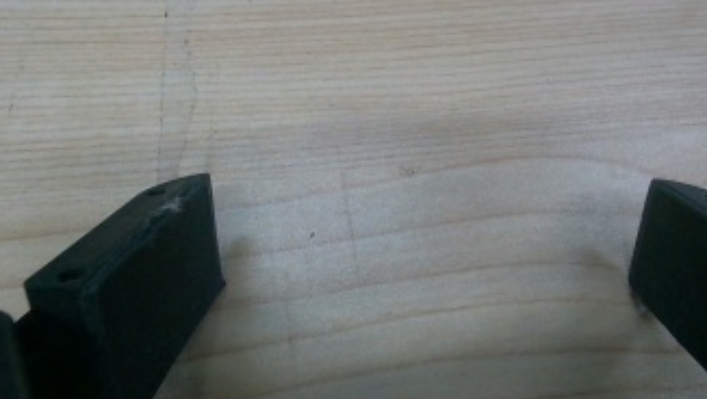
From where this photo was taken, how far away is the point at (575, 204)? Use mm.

102 mm

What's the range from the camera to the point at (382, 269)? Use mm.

99 mm

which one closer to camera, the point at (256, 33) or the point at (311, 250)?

the point at (311, 250)

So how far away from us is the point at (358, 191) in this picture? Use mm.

106 mm

